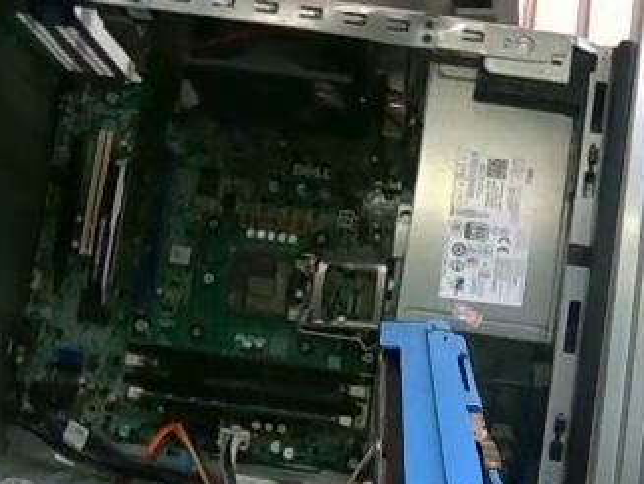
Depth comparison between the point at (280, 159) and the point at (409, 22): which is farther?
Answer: point at (280, 159)
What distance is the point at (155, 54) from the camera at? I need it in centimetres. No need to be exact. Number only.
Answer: 49
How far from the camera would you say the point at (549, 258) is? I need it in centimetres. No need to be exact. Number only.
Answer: 39
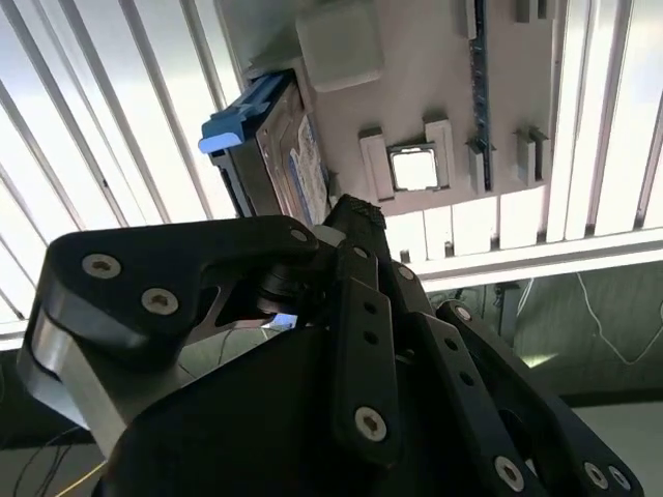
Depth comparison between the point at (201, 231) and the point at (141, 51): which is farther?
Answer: point at (141, 51)
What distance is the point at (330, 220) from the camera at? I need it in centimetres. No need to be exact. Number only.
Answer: 15
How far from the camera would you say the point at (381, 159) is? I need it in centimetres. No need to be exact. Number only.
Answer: 31
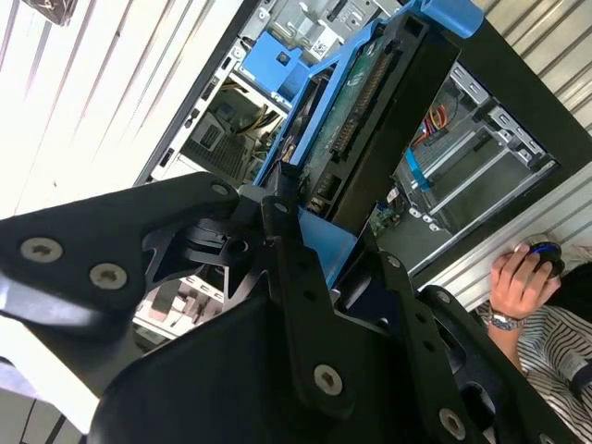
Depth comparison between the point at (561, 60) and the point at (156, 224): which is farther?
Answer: point at (561, 60)
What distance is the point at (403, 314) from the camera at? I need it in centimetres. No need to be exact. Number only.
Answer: 9
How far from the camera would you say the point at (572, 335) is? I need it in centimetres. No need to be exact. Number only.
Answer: 88
